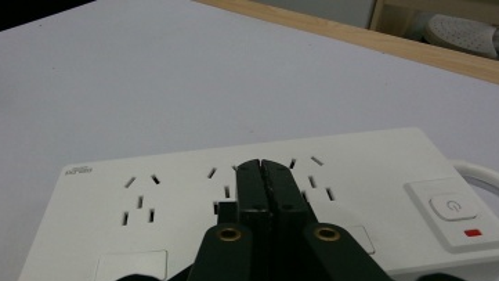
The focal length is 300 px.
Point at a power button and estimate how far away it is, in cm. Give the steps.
Location: (454, 206)
Edge pixels: (433, 207), (477, 207)
Span in pixels = 477 − 433 = 44 px
Physical span ≈ 1.9 cm
Distance = focal length × physical span / span in pixels = 300 × 1.9 / 44 = 13.0 cm
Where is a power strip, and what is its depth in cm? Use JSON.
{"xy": [130, 216], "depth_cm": 14.3}
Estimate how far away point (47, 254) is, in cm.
13.2
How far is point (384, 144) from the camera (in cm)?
17.0
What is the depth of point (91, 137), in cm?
22.4
